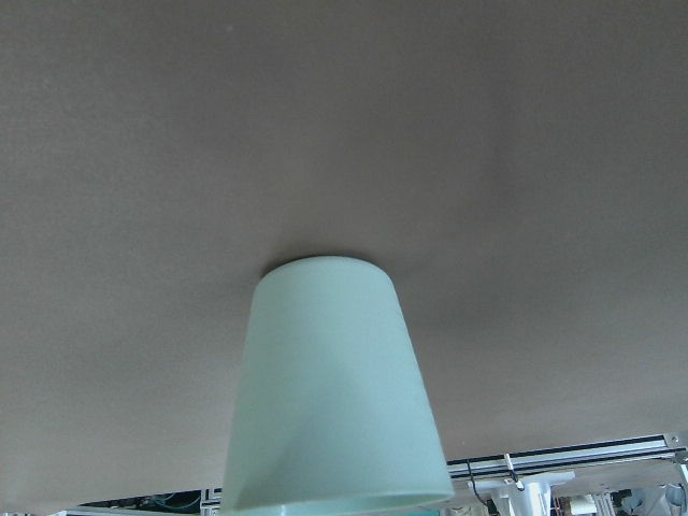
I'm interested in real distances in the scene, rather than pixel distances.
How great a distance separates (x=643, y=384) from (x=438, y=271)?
300mm

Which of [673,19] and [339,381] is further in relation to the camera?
[339,381]

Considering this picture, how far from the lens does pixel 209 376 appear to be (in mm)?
299

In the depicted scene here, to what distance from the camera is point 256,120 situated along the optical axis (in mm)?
130

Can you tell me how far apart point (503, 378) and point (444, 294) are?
0.525 ft

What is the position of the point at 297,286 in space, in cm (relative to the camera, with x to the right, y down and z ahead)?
(-1.7, 0.9, 17.7)

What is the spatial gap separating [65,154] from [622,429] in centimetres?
64.5

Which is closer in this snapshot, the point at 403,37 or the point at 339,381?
the point at 403,37

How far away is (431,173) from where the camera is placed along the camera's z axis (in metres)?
0.154

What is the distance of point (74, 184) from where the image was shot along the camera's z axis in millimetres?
145

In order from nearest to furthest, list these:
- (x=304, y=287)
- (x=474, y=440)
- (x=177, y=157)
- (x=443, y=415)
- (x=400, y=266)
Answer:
(x=177, y=157) < (x=304, y=287) < (x=400, y=266) < (x=443, y=415) < (x=474, y=440)

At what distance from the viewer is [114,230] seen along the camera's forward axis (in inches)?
6.55

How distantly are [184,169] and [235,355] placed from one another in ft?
0.497

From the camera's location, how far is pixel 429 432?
0.154 m

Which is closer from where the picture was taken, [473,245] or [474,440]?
[473,245]

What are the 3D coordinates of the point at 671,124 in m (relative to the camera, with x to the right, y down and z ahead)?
(0.095, -0.040, 0.144)

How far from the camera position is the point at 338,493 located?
0.127m

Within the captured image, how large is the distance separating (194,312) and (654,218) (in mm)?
191

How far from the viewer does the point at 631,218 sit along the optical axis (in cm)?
18.6

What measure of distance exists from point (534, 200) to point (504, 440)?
48.2 cm

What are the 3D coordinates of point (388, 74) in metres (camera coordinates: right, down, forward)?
(0.011, -0.045, 0.121)

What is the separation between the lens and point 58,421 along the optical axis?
0.360m

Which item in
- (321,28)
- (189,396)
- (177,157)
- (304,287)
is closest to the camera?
(321,28)
